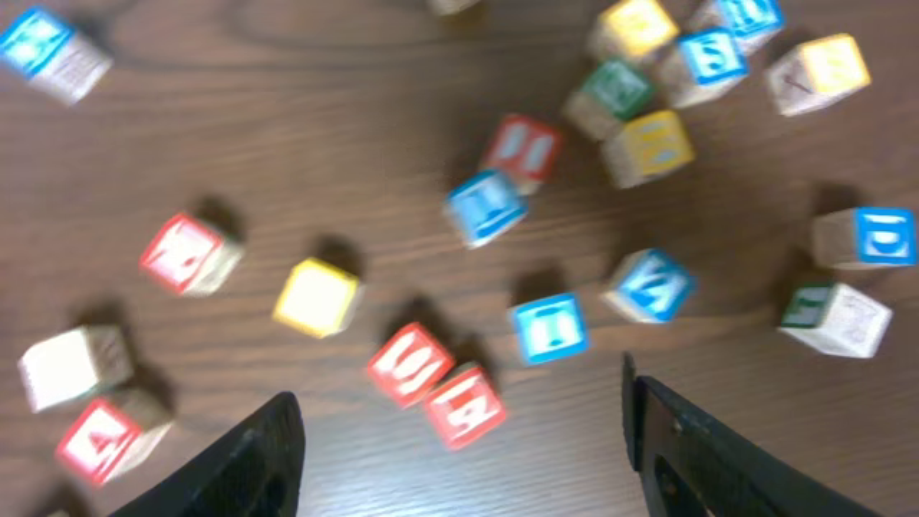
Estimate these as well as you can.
Aligning the TCP with the blue-marked block located at (652, 287) requires a shift to the right.
For the fingertips to be even with the green block located at (618, 85), the arm must advance 7.9 inches.
From the fingertips, the distance to the blue block located at (547, 318) comes to 6.0 inches.
The lateral offset of the green block located at (618, 85) from the gripper fingertips is 3.5 inches right.
The distance separating the red block located at (412, 361) from the fingertips is 5.6 inches.
The axial distance from the jaws to the blue-marked block located at (652, 287) is 5.6 inches.
